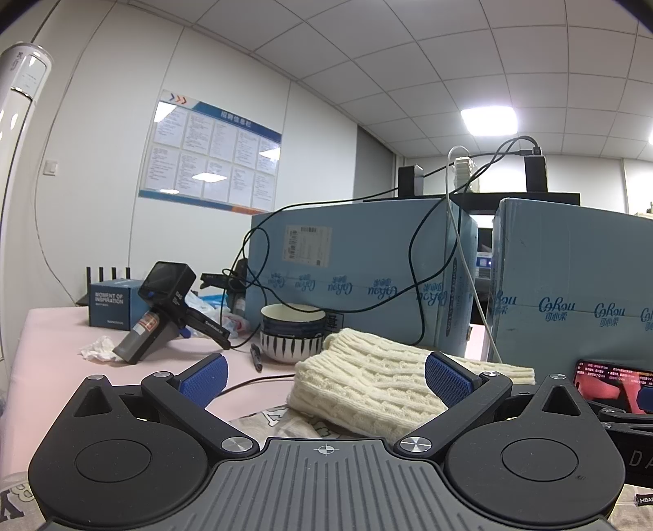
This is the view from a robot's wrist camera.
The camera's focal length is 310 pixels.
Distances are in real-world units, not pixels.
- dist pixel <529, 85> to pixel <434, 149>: 1896 mm.
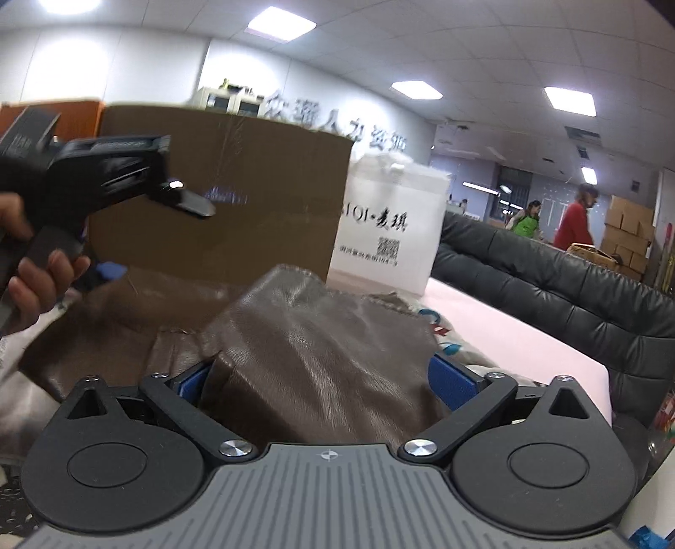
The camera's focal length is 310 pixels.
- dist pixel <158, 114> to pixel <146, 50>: 3570 mm.
